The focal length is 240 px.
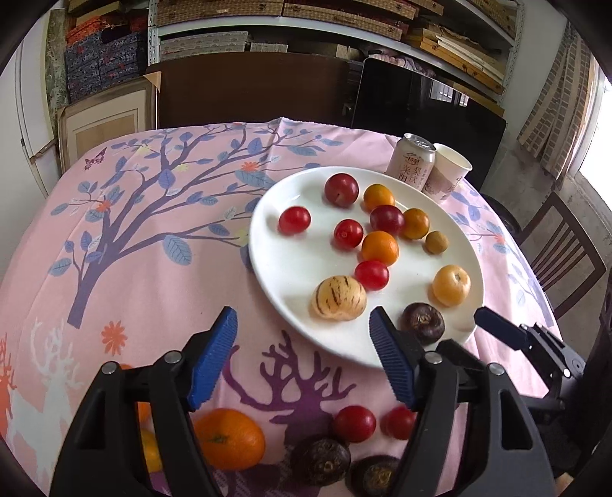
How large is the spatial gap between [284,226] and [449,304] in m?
0.182

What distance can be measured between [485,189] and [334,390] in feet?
5.379

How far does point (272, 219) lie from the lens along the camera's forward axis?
230mm

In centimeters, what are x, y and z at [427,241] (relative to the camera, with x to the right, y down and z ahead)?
(14.6, -1.2, 24.8)

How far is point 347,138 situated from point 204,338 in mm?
458

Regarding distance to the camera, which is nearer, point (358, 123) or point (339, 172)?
point (339, 172)

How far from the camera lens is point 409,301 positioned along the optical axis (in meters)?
0.209

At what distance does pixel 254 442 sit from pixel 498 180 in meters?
1.703

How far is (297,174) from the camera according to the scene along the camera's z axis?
266 millimetres

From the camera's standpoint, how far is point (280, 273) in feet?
0.653

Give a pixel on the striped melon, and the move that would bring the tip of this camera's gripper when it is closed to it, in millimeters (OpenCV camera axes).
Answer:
(339, 298), offset (26, -3, 29)

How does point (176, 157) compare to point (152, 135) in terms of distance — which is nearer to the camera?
point (176, 157)

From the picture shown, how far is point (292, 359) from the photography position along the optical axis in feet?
0.550

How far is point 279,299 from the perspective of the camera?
162 mm

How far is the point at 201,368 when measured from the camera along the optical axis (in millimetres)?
70

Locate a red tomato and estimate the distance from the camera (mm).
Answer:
(293, 219), 226 mm

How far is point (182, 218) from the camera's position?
0.797ft

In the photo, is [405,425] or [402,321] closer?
[405,425]

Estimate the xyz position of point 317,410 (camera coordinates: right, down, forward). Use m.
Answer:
(0.011, 0.116, 0.144)
